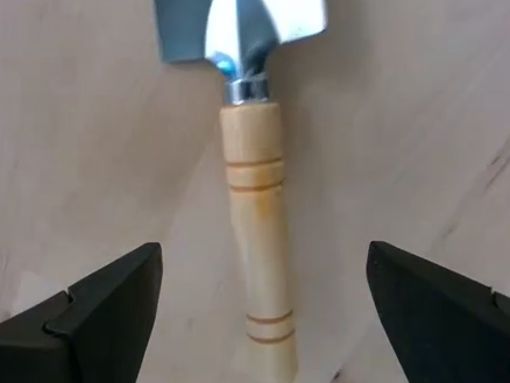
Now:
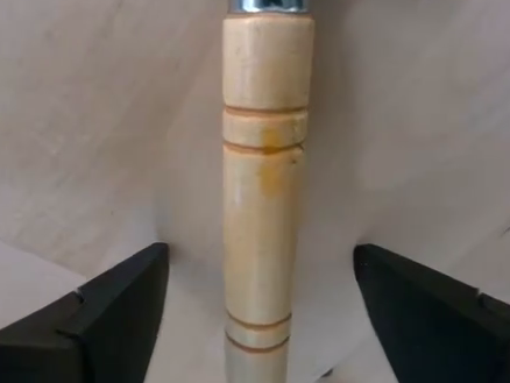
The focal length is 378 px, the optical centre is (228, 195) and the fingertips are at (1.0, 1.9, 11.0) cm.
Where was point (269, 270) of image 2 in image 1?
[273, 273]
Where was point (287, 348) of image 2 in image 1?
[294, 338]
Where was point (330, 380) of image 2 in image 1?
[341, 380]
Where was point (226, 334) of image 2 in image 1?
[248, 334]
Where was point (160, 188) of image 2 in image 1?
[181, 233]
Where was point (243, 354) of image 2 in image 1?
[261, 346]
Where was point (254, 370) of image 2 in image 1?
[270, 359]
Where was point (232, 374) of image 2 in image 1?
[258, 364]
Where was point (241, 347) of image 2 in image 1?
[258, 341]
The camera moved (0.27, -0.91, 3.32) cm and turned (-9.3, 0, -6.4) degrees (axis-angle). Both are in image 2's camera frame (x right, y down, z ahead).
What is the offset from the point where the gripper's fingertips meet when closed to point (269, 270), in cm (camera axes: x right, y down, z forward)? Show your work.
In image 1: (273, 273)
Lens distortion: small
Corrected for the turn = (273, 273) rotated by (9.3, 0, 6.4) degrees = (267, 215)
Shift in y = 215 − 270 = -55 px
Pixels from centre = 215 − 195 = 20 px
Depth = (focal length × move down − pixels from centre × move ahead) ÷ shift = (378 × (-0.91) − 20 × 3.32) ÷ (-55) = (-343.98 − 66.4) ÷ (-55) = -410.38 ÷ (-55) = 7.5 cm
Right of the camera = (x − centre x) × depth ÷ focal length = (269 − 228) × 7.5 ÷ 378 = 0.8 cm
Down from the camera = (y − centre y) × depth ÷ focal length = (270 − 195) × 7.5 ÷ 378 = 1.5 cm
Offset = (right, down, depth) − fingertips = (0.8, 1.5, 7.5) − (1.0, 1.9, 11.0) = (-0.2, -0.4, -3.5) cm
Would closing now pinch that exact spot? maybe
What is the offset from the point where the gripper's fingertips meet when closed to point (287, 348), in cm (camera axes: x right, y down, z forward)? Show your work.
In image 1: (294, 338)
Lens distortion: small
Corrected for the turn = (294, 338) rotated by (9.3, 0, 6.4) degrees = (279, 278)
Shift in y = 278 − 348 = -70 px
Pixels from centre = 278 − 195 = 83 px
Depth = (focal length × move down − pixels from centre × move ahead) ÷ shift = (378 × (-0.91) − 83 × 3.32) ÷ (-70) = (-343.98 − 275.56) ÷ (-70) = -619.54 ÷ (-70) = 8.9 cm
Right of the camera = (x − centre x) × depth ÷ focal length = (287 − 228) × 8.9 ÷ 378 = 1.4 cm
Down from the camera = (y − centre y) × depth ÷ focal length = (348 − 195) × 8.9 ÷ 378 = 3.6 cm
Offset = (right, down, depth) − fingertips = (1.4, 3.6, 8.9) − (1.0, 1.9, 11.0) = (0.4, 1.7, -2.1) cm
Would closing now pinch that exact spot? maybe
